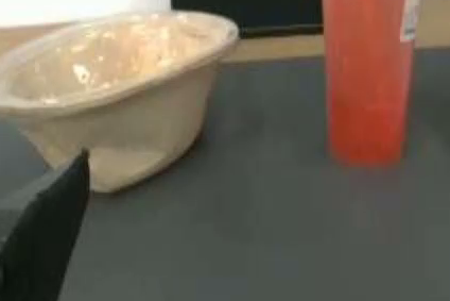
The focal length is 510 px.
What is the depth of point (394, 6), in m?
0.330
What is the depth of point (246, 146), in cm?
41.2
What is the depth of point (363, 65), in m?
0.345
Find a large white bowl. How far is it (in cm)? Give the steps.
Position in the image: (142, 105)
Endpoints: (27, 136), (226, 51)
Size in the image = √((226 - 27)² + (136 - 51)²) = 216 px
Real size ≈ 14.0 cm
Depth = focal length × real size / size in the image = 510 × 14.0 / 216 = 33.1 cm
